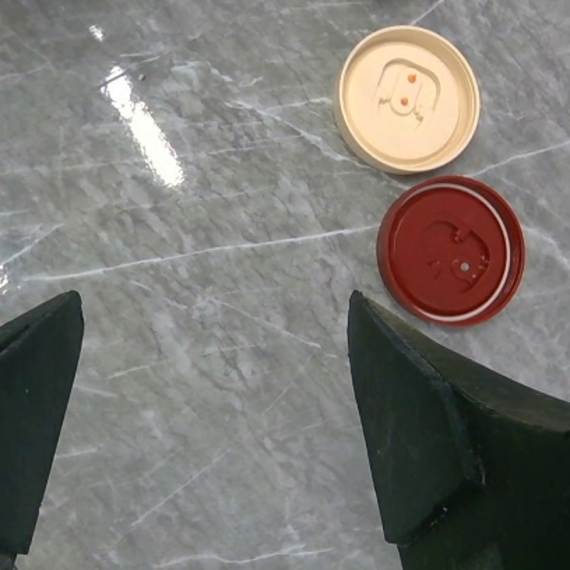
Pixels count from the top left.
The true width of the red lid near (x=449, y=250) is 121 mm.
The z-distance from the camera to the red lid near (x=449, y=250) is 437 mm.
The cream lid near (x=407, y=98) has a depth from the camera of 442 mm.
